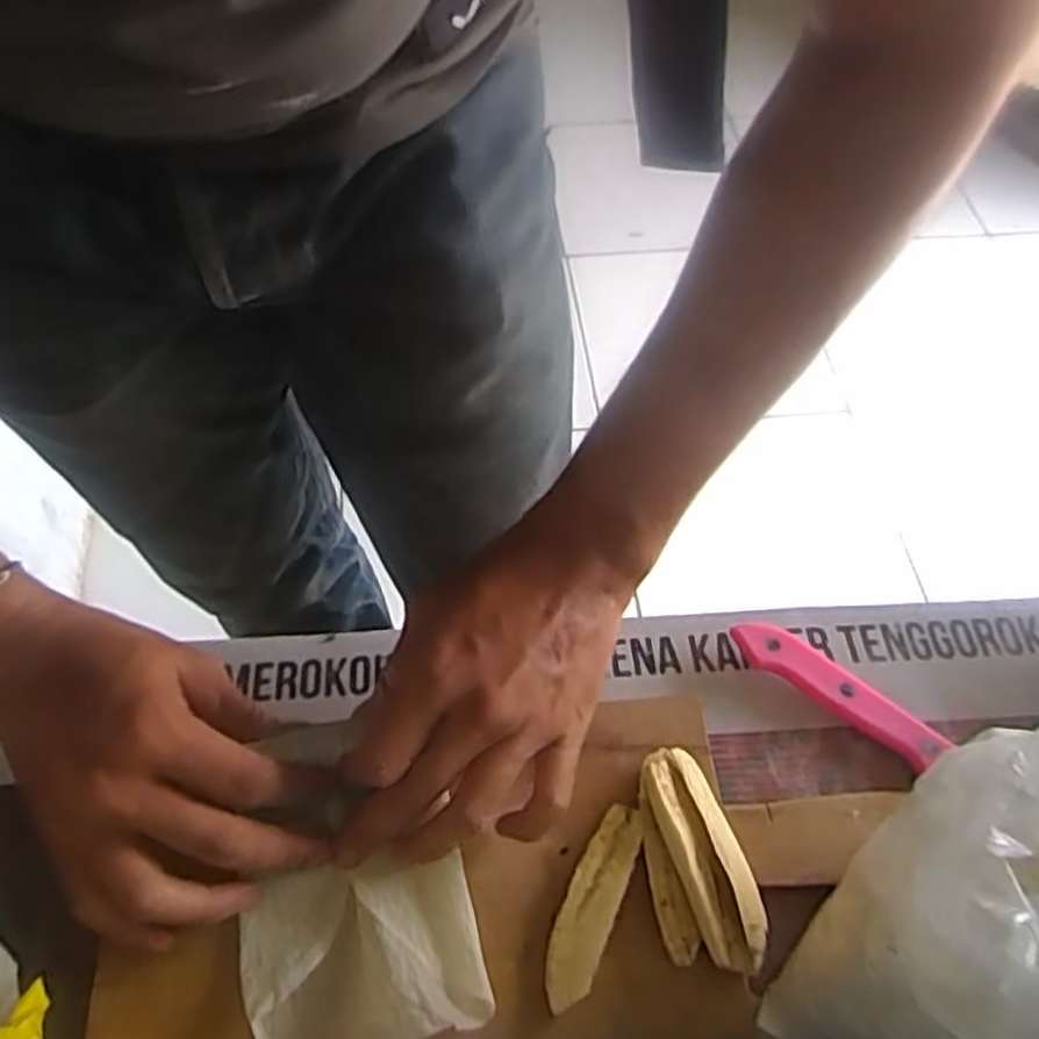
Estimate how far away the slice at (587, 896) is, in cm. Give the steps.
Endpoints: (627, 807), (551, 1012)
Real span ~ 8.8 cm
Span in the image = sqrt((627 - 551)**2 + (1012 - 807)**2) = 219 px
Focal length ~ 900 px
Depth = focal length * real span / span in the image = 900 * 8.8 / 219 = 36.2 cm
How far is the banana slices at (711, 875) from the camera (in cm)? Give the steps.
Endpoints: (658, 749), (756, 972)
Real span ~ 9.9 cm
Span in the image = sqrt((756 - 658)**2 + (972 - 749)**2) = 244 px
Depth = focal length * real span / span in the image = 900 * 9.9 / 244 = 36.5 cm
